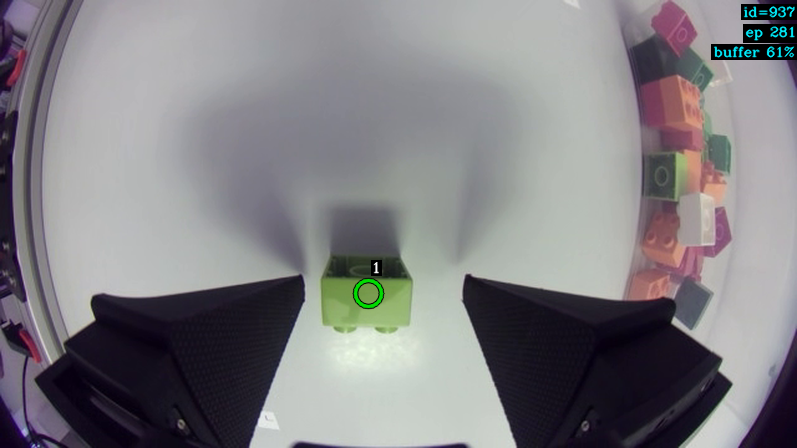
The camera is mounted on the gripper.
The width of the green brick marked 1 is 3cm.
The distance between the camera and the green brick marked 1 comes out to 9cm.
